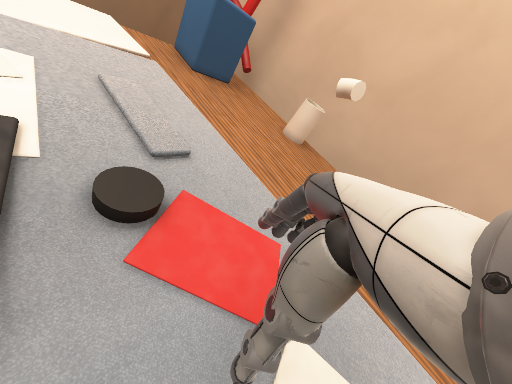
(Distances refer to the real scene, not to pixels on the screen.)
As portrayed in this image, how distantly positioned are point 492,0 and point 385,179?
797 millimetres

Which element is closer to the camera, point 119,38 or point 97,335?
point 97,335

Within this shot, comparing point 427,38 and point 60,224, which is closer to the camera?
point 60,224

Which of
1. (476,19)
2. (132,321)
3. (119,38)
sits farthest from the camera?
(476,19)

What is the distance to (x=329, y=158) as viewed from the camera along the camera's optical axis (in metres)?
1.319

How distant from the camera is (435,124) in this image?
0.986 meters

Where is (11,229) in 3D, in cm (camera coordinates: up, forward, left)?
(-4.0, 22.0, 26.2)

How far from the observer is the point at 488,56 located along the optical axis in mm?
849

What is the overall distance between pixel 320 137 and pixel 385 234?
4.502 ft

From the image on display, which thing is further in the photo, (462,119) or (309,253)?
(462,119)

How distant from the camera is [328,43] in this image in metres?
1.198

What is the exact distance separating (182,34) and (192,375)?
1.228 m

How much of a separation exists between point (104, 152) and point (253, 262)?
31.5cm

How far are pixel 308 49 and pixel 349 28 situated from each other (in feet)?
0.783

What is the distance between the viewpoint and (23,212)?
235mm

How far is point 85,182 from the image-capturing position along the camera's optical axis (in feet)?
0.975

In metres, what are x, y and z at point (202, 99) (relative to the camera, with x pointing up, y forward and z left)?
(0.353, 0.785, 0.204)

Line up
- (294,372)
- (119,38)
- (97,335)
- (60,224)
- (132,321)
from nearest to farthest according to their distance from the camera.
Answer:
(97,335) < (132,321) < (60,224) < (294,372) < (119,38)

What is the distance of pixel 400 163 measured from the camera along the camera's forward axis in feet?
3.602

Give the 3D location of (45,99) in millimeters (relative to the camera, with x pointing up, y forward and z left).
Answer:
(163, 361, 370)

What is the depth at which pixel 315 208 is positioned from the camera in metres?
0.111

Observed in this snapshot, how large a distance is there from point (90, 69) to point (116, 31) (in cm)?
43.3

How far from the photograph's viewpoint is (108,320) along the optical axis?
211 millimetres
